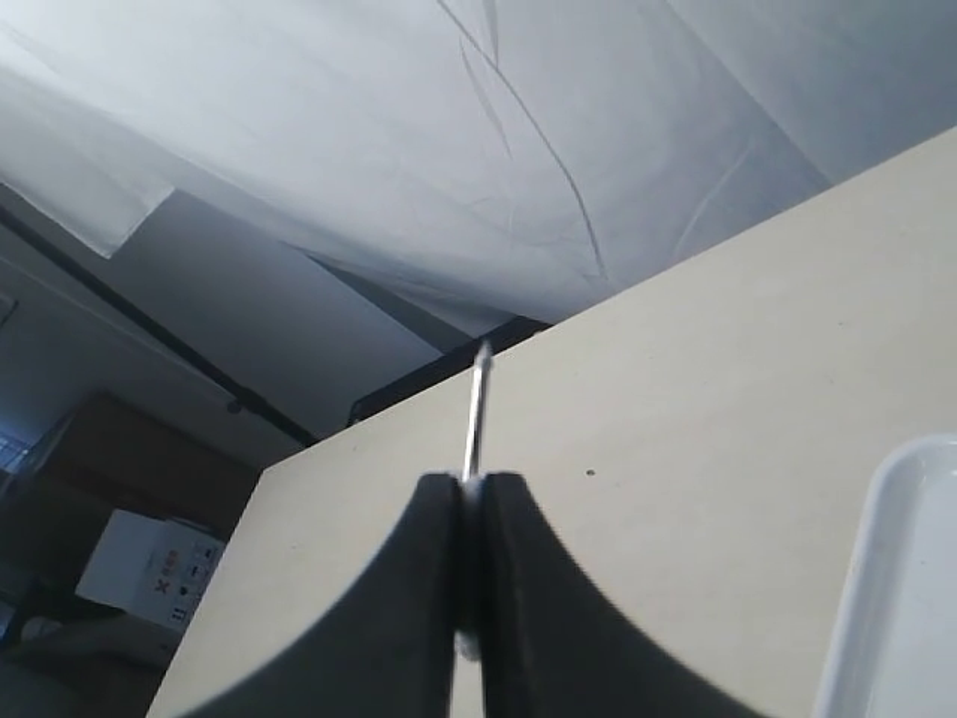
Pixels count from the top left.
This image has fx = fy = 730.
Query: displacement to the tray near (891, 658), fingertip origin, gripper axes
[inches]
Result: 7.1 in right, then 6.7 in down, then 5.7 in forward
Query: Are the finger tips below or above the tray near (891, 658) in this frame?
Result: above
